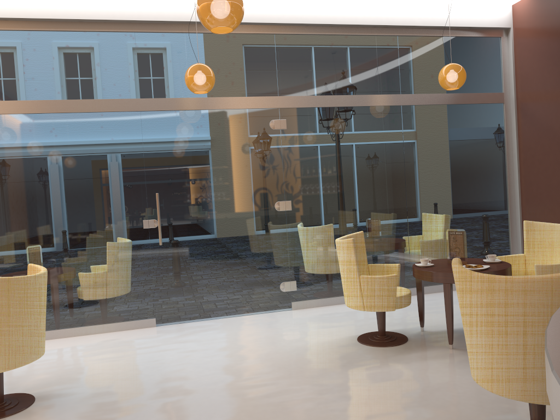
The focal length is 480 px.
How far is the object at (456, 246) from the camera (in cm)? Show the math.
Endpoints: (456, 229), (458, 257)
Actual span ≈ 26.8 cm
Span in the image = √((458 - 456)² + (257 - 229)²) = 28 px
Depth = focal length × actual span / span in the image = 480 × 26.8 / 28 = 459.4 cm
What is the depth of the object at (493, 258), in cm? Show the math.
Endpoints: (482, 260), (501, 260)
Actual span ≈ 17.4 cm
Span in the image = 501 - 482 = 19 px
Depth = focal length × actual span / span in the image = 480 × 17.4 / 19 = 439.6 cm
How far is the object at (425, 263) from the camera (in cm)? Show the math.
Endpoints: (414, 264), (433, 264)
Actual span ≈ 17.8 cm
Span in the image = 433 - 414 = 19 px
Depth = focal length × actual span / span in the image = 480 × 17.8 / 19 = 449.7 cm
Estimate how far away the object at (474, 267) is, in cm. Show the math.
Endpoints: (462, 266), (488, 267)
Actual span ≈ 23.2 cm
Span in the image = √((488 - 462)² + (267 - 266)²) = 26 px
Depth = focal length × actual span / span in the image = 480 × 23.2 / 26 = 428.3 cm
